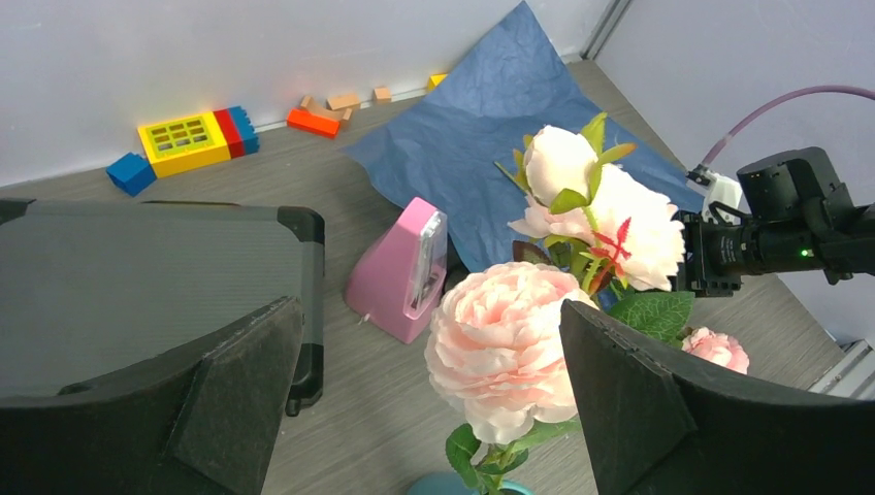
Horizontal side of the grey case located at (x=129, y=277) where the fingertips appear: right
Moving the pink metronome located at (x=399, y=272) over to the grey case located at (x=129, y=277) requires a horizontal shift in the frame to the left.
